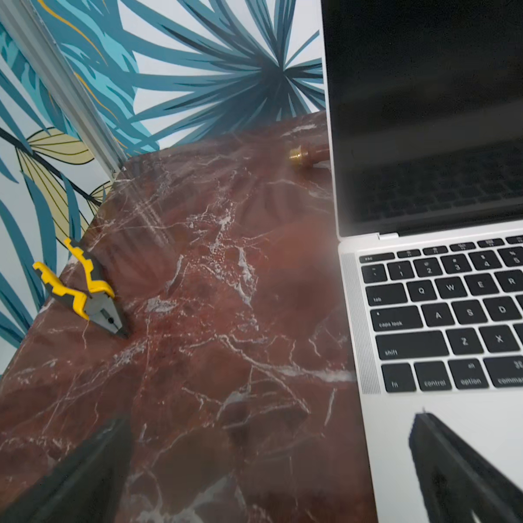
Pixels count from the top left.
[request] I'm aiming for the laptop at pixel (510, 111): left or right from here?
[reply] From what I can see, right.
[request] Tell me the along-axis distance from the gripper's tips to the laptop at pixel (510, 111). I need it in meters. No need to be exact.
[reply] The laptop at pixel (510, 111) is 0.13 meters ahead.
